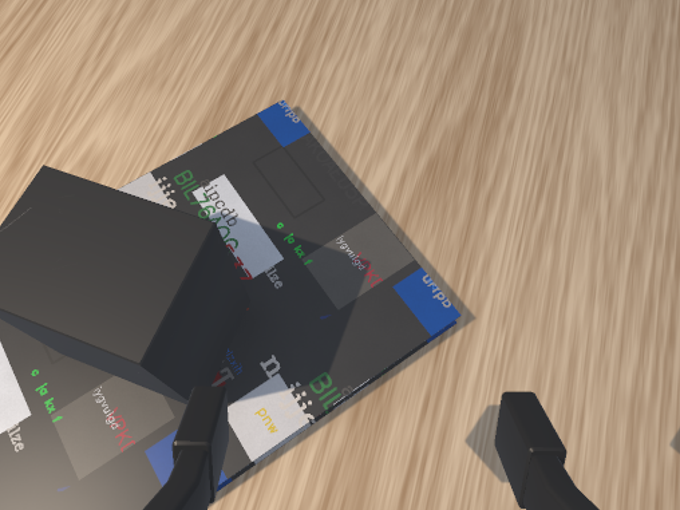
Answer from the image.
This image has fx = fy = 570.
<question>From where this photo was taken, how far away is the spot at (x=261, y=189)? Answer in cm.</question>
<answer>Approximately 28.1 cm.</answer>
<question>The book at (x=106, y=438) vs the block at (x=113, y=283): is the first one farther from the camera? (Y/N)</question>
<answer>Y</answer>
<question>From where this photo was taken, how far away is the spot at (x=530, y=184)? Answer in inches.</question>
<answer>Roughly 11.6 in from the viewpoint.</answer>
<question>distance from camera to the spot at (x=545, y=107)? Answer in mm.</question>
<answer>The spot at (x=545, y=107) sits about 314 mm away.</answer>
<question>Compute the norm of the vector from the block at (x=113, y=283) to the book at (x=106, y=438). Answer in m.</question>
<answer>Straight line: 0.088 m.</answer>
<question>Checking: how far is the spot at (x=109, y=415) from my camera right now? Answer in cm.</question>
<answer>It's 23.6 cm away.</answer>
